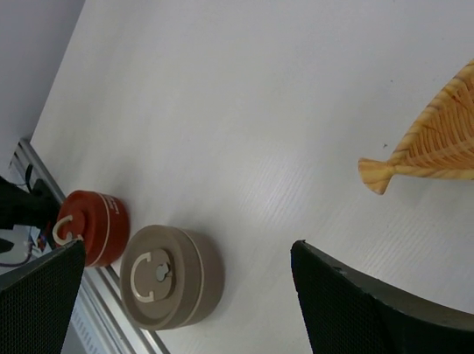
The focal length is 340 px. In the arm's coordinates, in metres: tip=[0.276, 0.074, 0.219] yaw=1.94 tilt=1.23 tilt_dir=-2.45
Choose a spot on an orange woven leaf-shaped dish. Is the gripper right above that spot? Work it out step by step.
Orange woven leaf-shaped dish: at (435, 149)
Where the gripper would land: (344, 264)
Error right in the picture ≈ 0.082 m
Error up in the picture ≈ 0.079 m
Picture right, in the arm's axes = (cos(yaw), sin(yaw)) = (cos(1.94), sin(1.94)) = (-0.361, 0.933)
Picture up, in the arm's axes = (-sin(yaw), cos(yaw)) = (-0.933, -0.361)
Move = error right × picture right + error up × picture up = 0.082 × (-0.361, 0.933) + 0.079 × (-0.933, -0.361) = (-0.103, 0.048) m
New position = tip + move = (0.276, 0.074) + (-0.103, 0.048) = (0.173, 0.122) m
Length of the move = √((-0.103)² + 0.048²) = 0.114 m
Lined up (within 0.02 m)? 0.114 ≥ 0.02, so no
